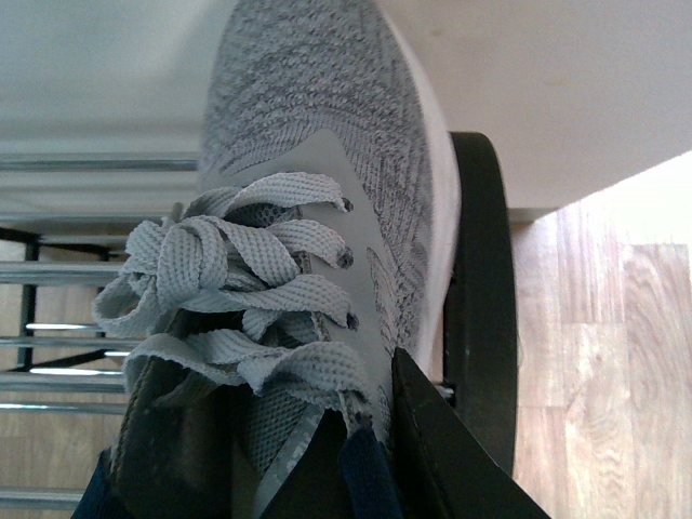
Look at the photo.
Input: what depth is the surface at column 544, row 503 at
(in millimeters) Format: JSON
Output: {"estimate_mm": 625}
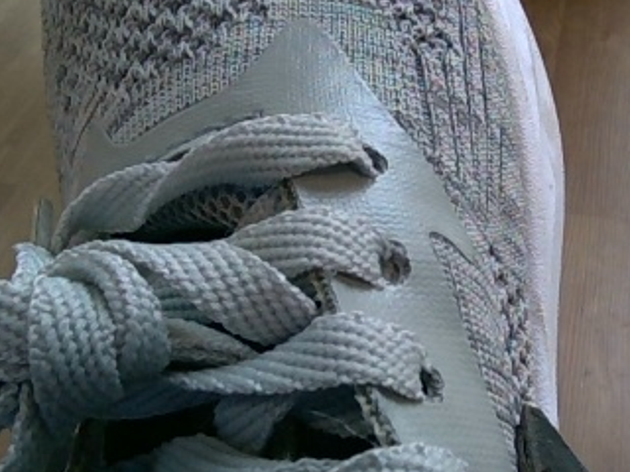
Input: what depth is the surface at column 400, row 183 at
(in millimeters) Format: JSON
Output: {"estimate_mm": 90}
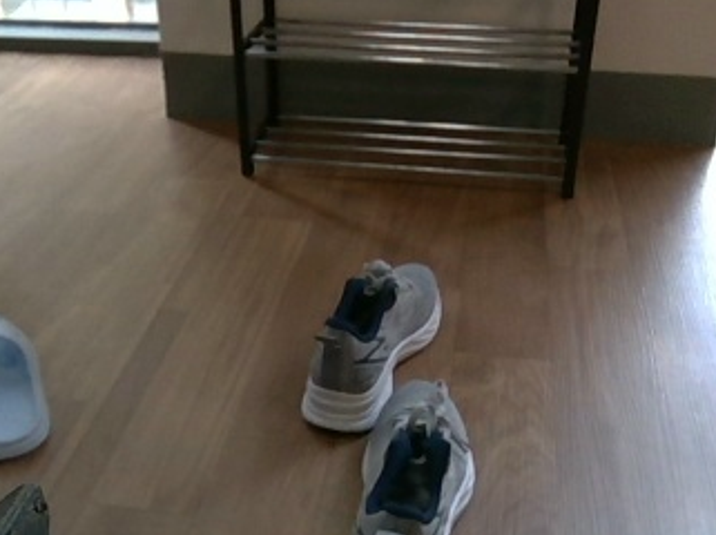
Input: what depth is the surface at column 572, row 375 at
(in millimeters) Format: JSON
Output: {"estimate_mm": 964}
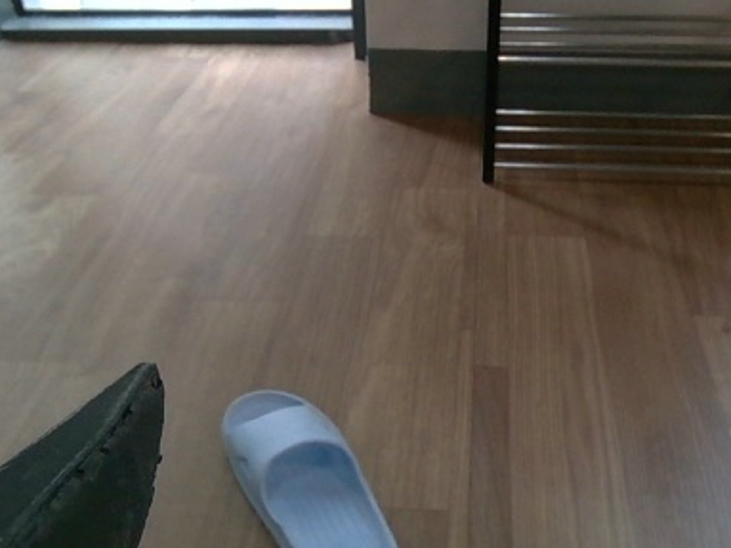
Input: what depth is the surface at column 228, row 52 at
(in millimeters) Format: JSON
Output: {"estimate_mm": 1615}
